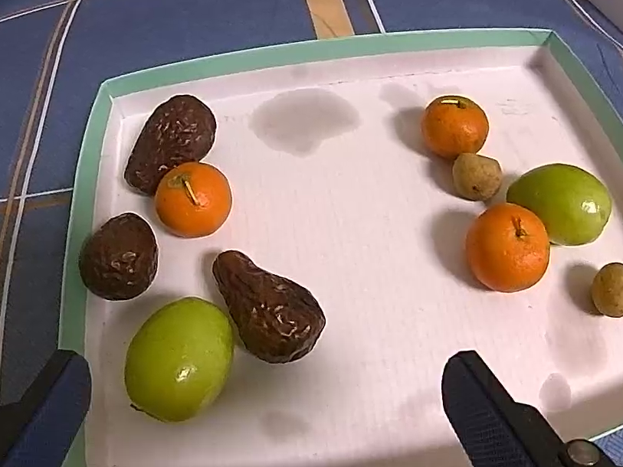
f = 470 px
Prompt: Which way should the green apple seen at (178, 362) be pushed to move it toward the nearest side edge of the photo, left or right? Return JSON.
Response: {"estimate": "left"}

Prompt: Sorting the image centre and the green apple by x ascending, which comes first, the object or the centre? Return JSON.
Response: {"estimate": "the object"}

